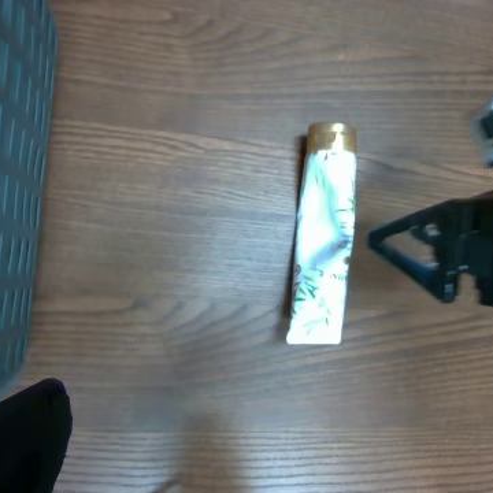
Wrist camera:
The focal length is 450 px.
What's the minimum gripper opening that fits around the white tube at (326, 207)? roughly 6 centimetres
